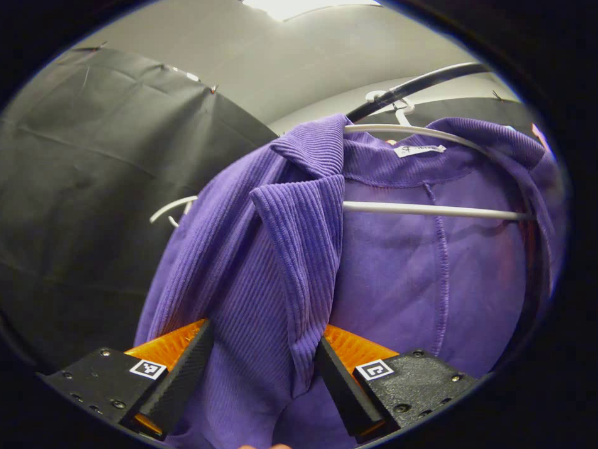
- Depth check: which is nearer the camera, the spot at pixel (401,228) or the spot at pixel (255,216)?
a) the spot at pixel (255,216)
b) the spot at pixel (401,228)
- a
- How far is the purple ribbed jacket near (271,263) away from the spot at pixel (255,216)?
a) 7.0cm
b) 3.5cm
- b
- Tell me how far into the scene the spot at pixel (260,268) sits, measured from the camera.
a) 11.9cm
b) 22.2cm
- a
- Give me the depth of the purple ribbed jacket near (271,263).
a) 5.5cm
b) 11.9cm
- b
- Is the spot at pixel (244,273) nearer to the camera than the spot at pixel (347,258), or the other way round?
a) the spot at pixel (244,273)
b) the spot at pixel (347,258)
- a
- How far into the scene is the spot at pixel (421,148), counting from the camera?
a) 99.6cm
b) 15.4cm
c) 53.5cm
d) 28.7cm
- b
